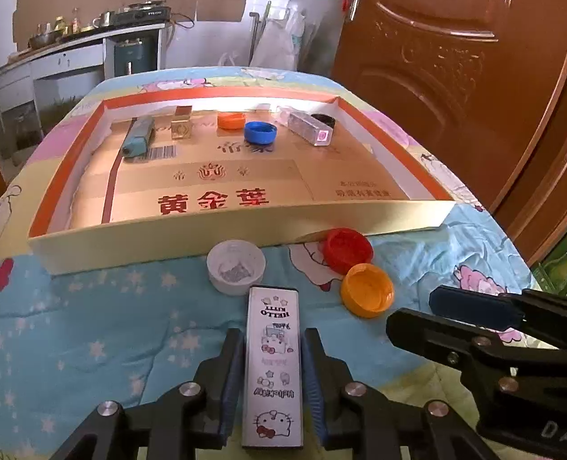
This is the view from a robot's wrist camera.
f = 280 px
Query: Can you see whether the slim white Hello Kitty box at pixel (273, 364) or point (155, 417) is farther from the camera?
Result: slim white Hello Kitty box at pixel (273, 364)
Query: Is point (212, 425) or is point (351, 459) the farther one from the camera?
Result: point (351, 459)
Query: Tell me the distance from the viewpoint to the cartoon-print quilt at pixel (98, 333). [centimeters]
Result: 10.5
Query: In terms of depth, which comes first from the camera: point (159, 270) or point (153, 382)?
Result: point (153, 382)
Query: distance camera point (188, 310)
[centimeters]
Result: 12.6
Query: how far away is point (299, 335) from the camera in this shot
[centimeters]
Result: 12.7
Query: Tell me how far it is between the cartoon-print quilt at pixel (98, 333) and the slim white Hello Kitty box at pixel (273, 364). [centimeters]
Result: 8.7
